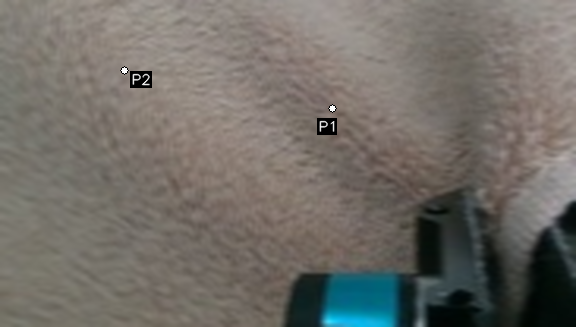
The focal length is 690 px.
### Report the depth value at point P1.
Maybe 0.166 m.

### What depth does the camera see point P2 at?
0.183 m.

